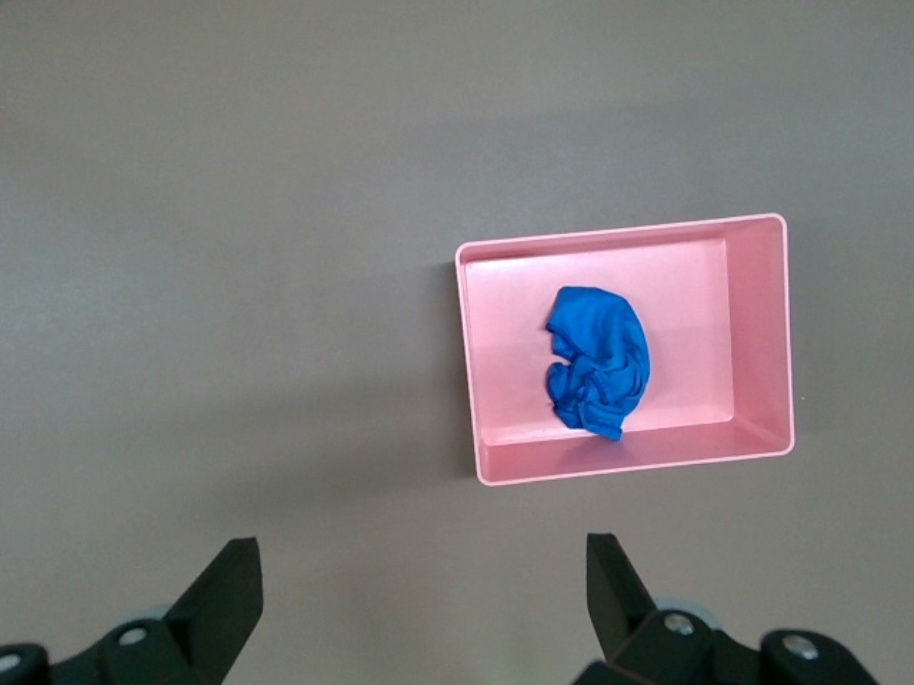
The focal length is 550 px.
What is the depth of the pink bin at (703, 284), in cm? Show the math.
Real span ≈ 33.4 cm
Opposite edges: (467, 365), (788, 335)
Span in the image = √((788 − 467)² + (365 − 335)²) = 322 px
Distance = focal length × real span ÷ span in the image = 550 × 33.4 ÷ 322 = 57.0 cm
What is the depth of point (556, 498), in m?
0.664
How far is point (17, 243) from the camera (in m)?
0.621
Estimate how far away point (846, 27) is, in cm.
60.2
